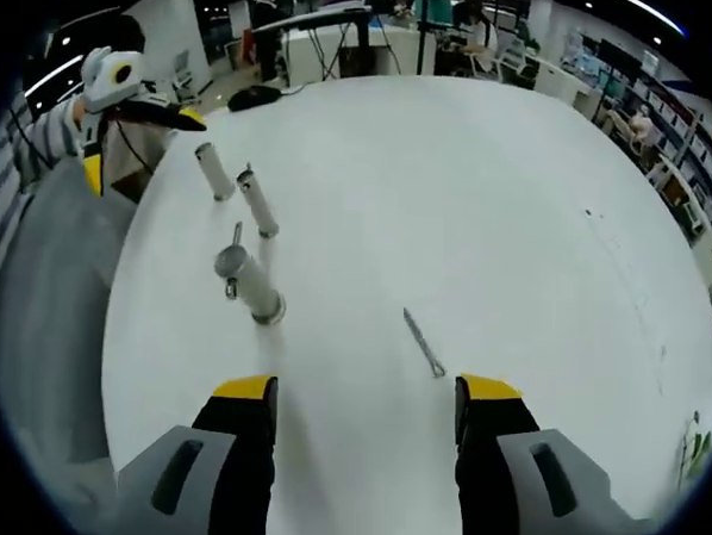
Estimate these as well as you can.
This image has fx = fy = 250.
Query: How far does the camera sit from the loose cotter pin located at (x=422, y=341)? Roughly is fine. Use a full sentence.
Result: From where the picture was taken, the loose cotter pin located at (x=422, y=341) is about 6 inches away.
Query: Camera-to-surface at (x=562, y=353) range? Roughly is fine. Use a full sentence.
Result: The camera is separated from the surface at (x=562, y=353) by 5 inches.
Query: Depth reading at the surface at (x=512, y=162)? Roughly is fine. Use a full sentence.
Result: The surface at (x=512, y=162) sits 10 inches from the camera.
